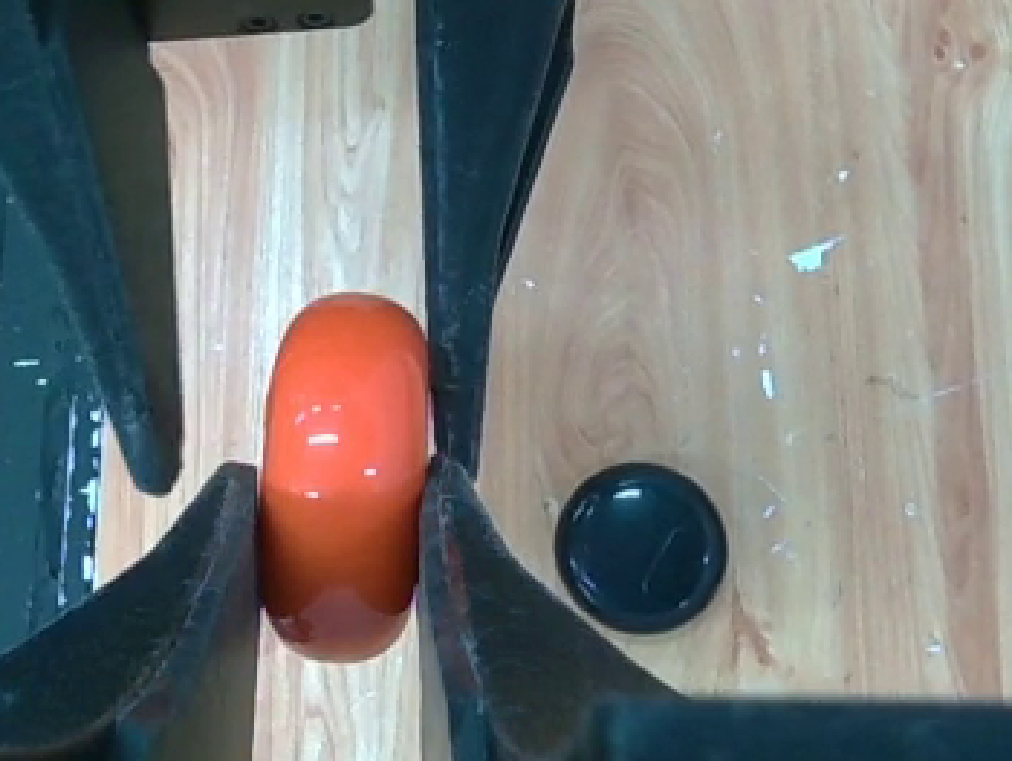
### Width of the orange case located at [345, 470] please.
20 mm

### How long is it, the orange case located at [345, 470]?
46 mm

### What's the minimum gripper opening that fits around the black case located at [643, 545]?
48 mm

